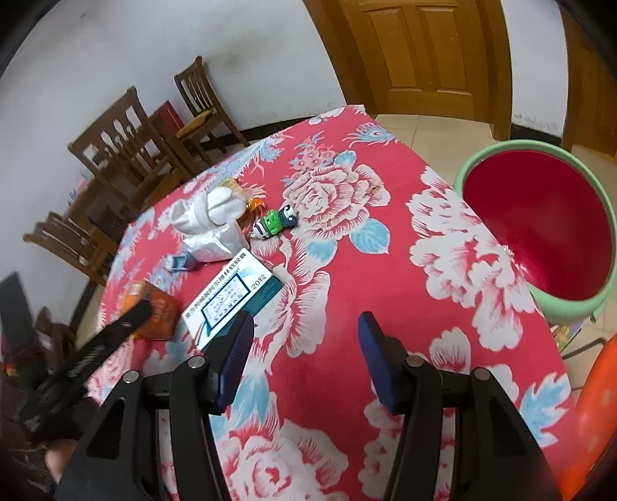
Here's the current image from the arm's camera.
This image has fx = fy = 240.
How far does the camera sit from the spot at (378, 411) in millimetres? Format: JSON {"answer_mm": 116}
If I'm looking through this camera, how far away is the spot at (349, 121) in millimetres? Format: JSON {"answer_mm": 327}
Work out how far the spot at (378, 411) is from the spot at (149, 104). Measure in millimetres. Format: JSON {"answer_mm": 2884}
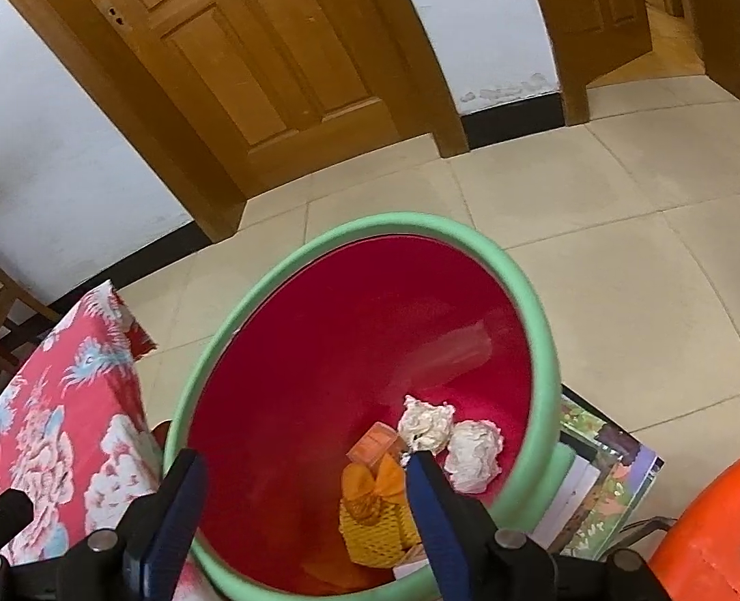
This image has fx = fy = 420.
How far does the camera sit from the spot at (206, 226) in millimetres? Format: JSON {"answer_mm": 1459}
If I'm looking through this camera, how far away is the spot at (171, 177) in millimetres? Format: JSON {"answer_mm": 1286}
Work out how far the spot at (206, 226) is from the spot at (230, 264). Measure in millimetres. Format: JSON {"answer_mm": 213}
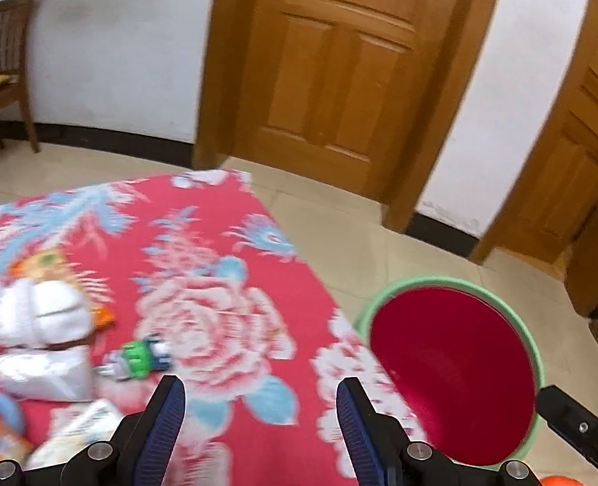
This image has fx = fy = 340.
How far does the camera sit from the spot at (219, 233) in millimetres? Format: JSON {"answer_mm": 337}
If I'm looking through this camera, how far away is the spot at (9, 365) in millimetres? Format: JSON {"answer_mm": 144}
Work out how far the spot at (520, 149) is from the spot at (29, 417). Measure in millimetres. Format: JSON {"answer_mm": 1551}
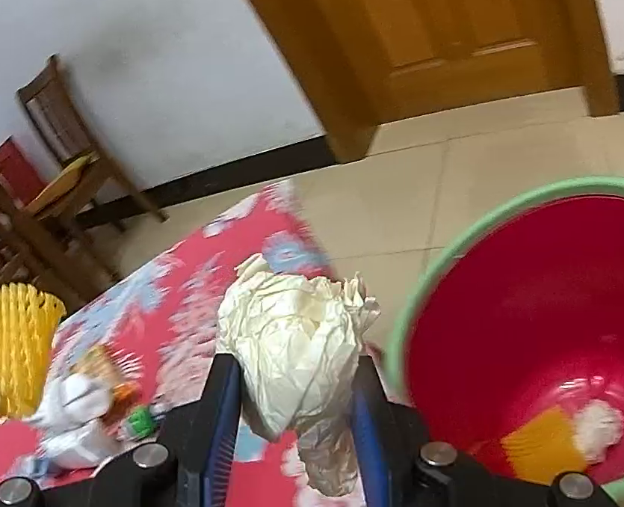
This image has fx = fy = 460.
How far does the camera sit from the spot at (25, 386) in millimetres? Format: JSON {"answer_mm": 168}
If I'm looking through this camera, how far away is the spot at (534, 279) in millimetres? Format: JSON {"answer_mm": 372}
Work out how far the spot at (251, 157) is from the spot at (12, 214). Measure in millimetres. Format: JSON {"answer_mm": 925}
